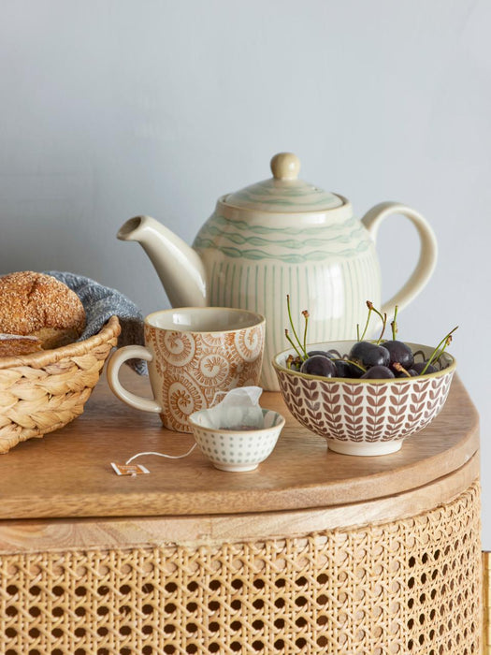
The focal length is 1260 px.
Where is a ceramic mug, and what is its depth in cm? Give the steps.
Position in the image: (192, 359)
Edge pixels: (117, 395), (265, 324)
Size in the image = sqrt((265 - 117)^2 + (395 - 324)^2) = 164 px
True size ≈ 11.7 cm
Depth = focal length * true size / size in the image = 1260 * 11.7 / 164 = 89.9 cm
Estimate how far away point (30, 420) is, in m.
0.867
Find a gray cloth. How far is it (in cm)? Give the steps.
Position in the image: (105, 310)
Edge pixels: (58, 270), (146, 372)
Size in the image = sqrt((146 - 58)^2 + (372 - 270)^2) = 135 px
True size ≈ 10.5 cm
Depth = focal length * true size / size in the image = 1260 * 10.5 / 135 = 98.0 cm
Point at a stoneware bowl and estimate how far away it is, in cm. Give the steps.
Position in the image: (365, 402)
Edge pixels: (284, 400), (443, 404)
Size in the image = sqrt((443 - 284)^2 + (404 - 400)^2) = 159 px
True size ≈ 10.6 cm
Depth = focal length * true size / size in the image = 1260 * 10.6 / 159 = 84.0 cm
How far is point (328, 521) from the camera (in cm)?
82.1
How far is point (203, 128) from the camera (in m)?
1.199
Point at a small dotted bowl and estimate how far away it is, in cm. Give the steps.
Position in the image: (237, 436)
Edge pixels: (194, 436), (278, 436)
Size in the image = 278 - 194 = 84 px
True size ≈ 5.5 cm
Depth = focal length * true size / size in the image = 1260 * 5.5 / 84 = 82.5 cm
